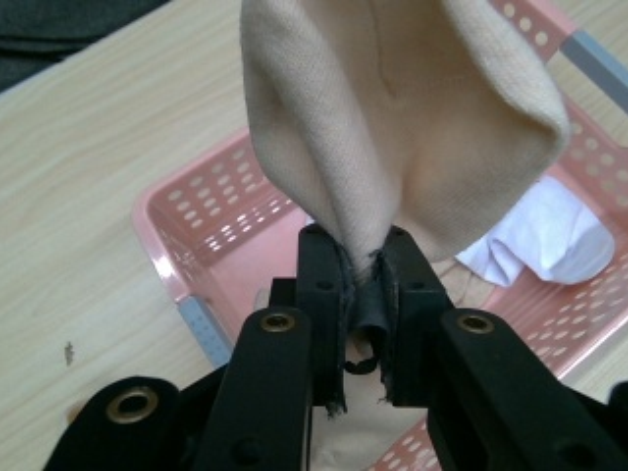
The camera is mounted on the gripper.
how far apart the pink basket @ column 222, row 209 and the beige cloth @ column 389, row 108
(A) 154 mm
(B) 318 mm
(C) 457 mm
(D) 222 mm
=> D
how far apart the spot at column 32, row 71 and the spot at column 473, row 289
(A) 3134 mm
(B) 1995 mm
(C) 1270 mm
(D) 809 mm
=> C
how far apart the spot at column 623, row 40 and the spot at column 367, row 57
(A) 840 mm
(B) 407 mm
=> B
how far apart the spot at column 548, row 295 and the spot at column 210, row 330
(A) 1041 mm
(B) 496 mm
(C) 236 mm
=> C
